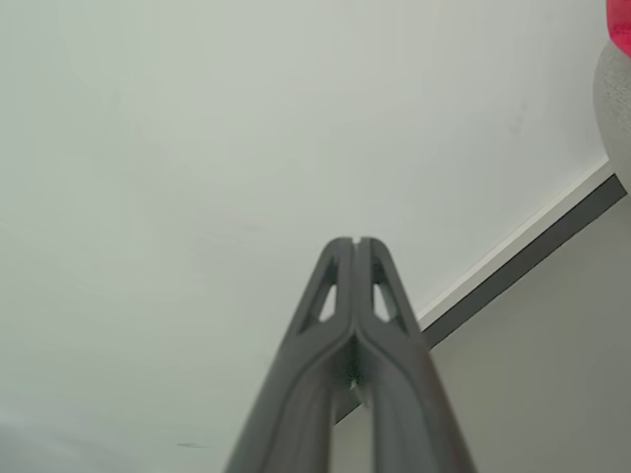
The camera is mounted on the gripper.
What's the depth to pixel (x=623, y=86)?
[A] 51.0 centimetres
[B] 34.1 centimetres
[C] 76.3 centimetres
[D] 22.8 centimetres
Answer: [B] 34.1 centimetres
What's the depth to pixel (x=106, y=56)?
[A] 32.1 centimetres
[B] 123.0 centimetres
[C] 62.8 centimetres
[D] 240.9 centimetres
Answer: [C] 62.8 centimetres
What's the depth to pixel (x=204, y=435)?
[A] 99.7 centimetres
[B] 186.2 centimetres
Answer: [A] 99.7 centimetres
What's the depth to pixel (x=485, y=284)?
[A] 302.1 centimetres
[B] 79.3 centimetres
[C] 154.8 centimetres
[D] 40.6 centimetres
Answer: [B] 79.3 centimetres
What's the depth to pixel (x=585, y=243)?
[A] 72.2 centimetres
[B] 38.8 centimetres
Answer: [A] 72.2 centimetres
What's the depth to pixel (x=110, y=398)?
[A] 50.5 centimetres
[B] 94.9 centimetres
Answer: [B] 94.9 centimetres
